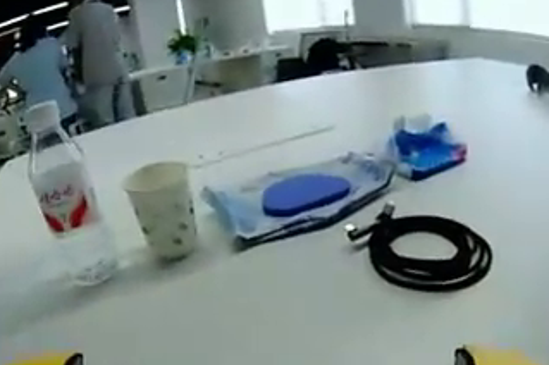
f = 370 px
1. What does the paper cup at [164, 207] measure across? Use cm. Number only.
5.7
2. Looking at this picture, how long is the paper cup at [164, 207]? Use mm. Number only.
100
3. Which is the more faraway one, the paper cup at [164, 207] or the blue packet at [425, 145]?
blue packet
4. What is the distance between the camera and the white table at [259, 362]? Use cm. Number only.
22.8
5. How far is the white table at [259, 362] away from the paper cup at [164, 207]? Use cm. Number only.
16.1
